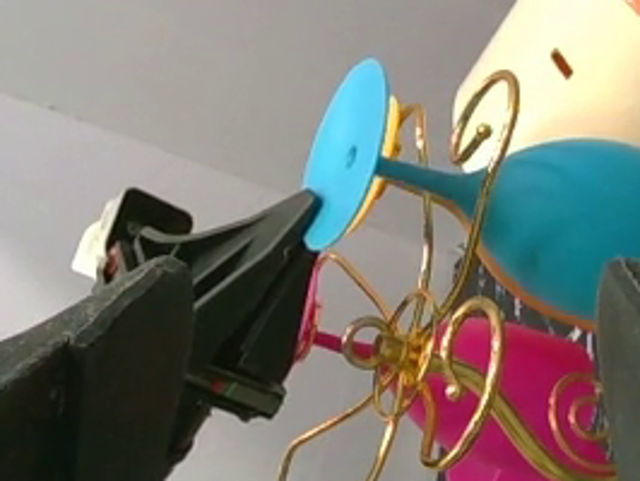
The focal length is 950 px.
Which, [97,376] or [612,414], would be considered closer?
[97,376]

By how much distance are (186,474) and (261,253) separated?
64.8 centimetres

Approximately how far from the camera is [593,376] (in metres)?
0.51

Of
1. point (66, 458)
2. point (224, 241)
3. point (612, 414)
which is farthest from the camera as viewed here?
point (224, 241)

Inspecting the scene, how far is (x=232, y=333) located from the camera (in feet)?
1.25

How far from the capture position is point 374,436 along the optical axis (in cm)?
107.0

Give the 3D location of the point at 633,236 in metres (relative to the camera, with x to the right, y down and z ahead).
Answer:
(0.124, -0.001, 0.363)

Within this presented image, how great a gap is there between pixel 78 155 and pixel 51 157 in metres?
0.03

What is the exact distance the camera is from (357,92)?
36.3cm

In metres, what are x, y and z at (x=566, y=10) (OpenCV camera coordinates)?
(0.143, -0.133, 0.528)

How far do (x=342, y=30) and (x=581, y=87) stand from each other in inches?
17.56

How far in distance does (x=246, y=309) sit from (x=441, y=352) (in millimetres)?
82

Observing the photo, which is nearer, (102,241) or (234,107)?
(102,241)

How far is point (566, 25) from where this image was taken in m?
0.53

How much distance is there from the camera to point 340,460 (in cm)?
104.4

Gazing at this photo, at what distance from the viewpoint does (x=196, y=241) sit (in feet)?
1.38

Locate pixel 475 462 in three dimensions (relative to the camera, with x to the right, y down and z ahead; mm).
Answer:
(98, 139, 598)

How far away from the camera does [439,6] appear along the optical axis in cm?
88.1

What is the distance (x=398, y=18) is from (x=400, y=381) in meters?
0.57

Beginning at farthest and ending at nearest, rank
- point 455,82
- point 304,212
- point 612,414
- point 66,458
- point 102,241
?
point 455,82 → point 102,241 → point 304,212 → point 612,414 → point 66,458

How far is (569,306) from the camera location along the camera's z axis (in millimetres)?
383

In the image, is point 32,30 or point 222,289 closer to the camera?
point 222,289

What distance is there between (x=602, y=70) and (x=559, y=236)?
6.95 inches
